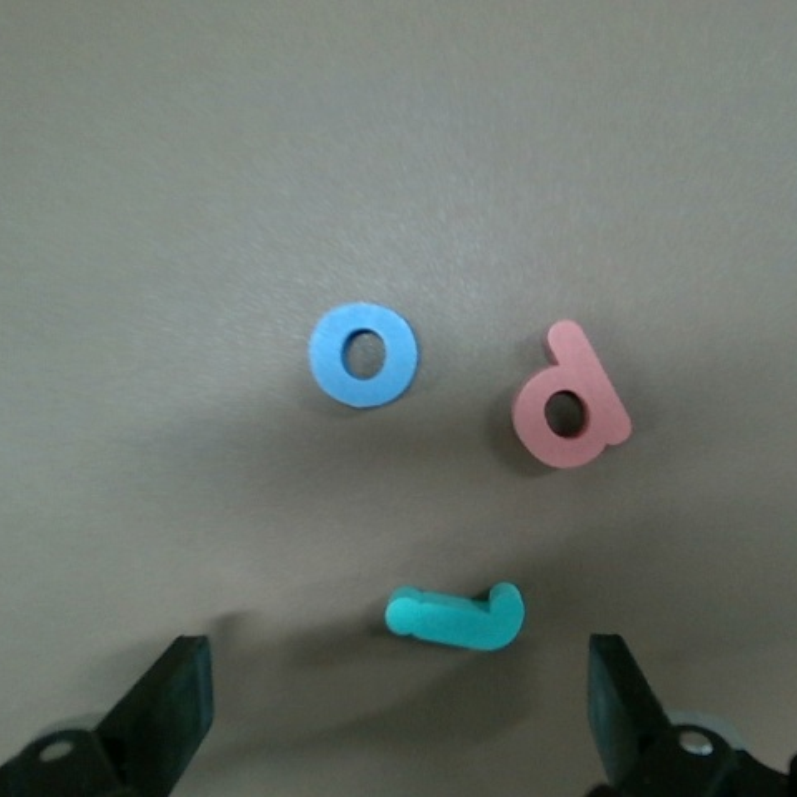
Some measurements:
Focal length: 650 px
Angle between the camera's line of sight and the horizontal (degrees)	86 degrees
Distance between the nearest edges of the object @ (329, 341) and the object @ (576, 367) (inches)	1.0 inches
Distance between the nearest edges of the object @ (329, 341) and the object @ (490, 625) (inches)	1.7 inches
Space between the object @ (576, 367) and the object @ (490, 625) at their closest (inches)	1.2 inches
